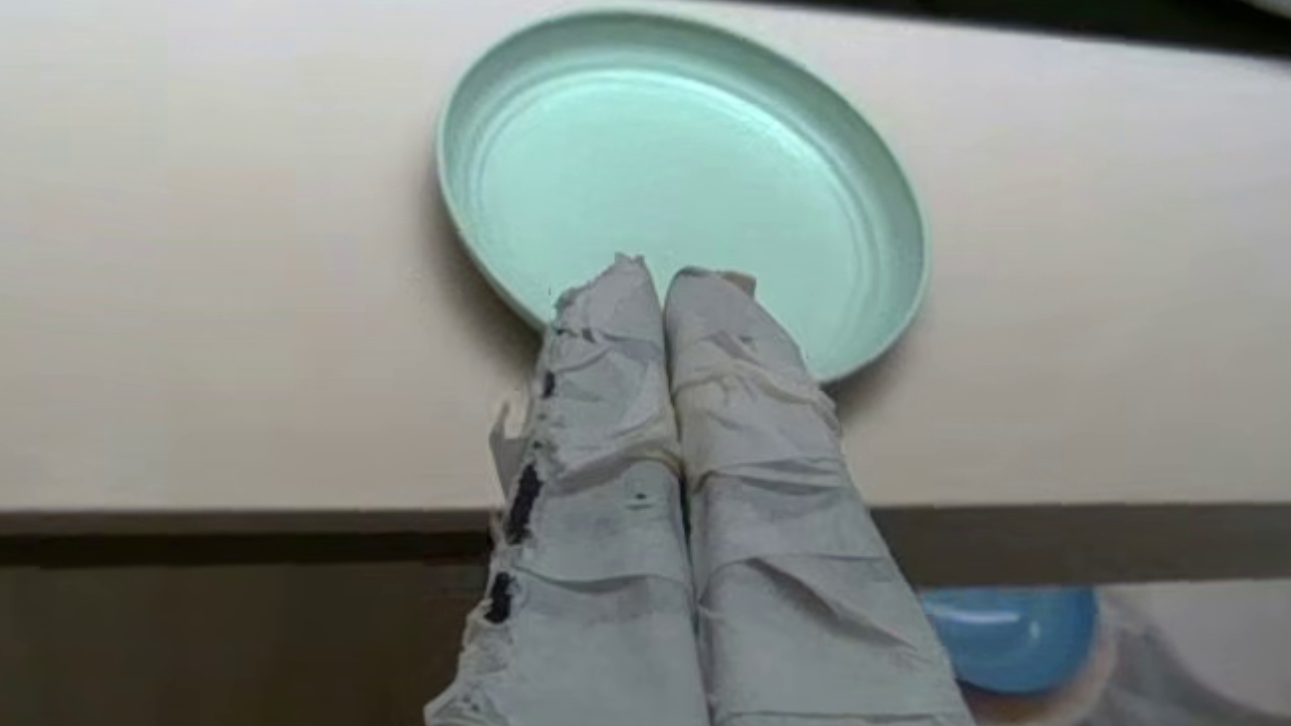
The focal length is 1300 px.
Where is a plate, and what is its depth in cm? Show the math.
Pixel: (671, 136)
Opposite edges: (435, 142), (926, 230)
Apparent size = √((926 - 435)² + (230 - 142)²) = 499 px
Actual size ≈ 19.6 cm
Distance = focal length × actual size / apparent size = 1300 × 19.6 / 499 = 51.1 cm
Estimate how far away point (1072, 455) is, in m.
0.495
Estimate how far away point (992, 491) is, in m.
0.475
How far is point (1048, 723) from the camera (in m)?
0.907
